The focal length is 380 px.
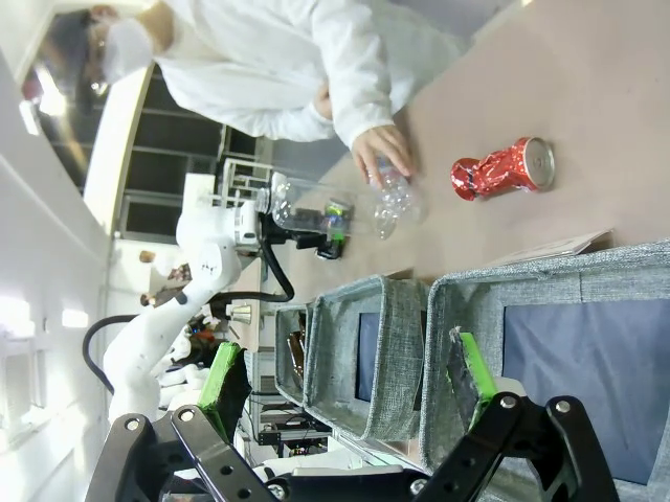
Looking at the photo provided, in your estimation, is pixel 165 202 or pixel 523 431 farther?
pixel 165 202

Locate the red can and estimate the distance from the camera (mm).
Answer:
(503,170), 362 mm

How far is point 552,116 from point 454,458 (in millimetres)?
393

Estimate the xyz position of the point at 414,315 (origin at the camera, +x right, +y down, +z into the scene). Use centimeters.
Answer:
(9.9, 7.2, 47.2)

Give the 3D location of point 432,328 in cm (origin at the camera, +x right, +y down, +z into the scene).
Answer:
(10.3, 7.5, 39.0)

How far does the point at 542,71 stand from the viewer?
1.152ft

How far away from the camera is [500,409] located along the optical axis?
0.093m

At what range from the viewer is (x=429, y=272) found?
53.9 cm

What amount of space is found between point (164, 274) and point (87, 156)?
6.579 feet

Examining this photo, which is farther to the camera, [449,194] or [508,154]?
[449,194]

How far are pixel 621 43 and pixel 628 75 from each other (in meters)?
0.039

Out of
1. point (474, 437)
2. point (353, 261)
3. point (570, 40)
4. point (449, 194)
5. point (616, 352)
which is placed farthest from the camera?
point (353, 261)

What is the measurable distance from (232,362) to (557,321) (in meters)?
0.318

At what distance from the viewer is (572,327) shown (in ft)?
1.001

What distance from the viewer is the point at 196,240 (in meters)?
0.732

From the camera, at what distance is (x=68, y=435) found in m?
2.786

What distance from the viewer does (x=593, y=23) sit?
277mm

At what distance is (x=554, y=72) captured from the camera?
336mm
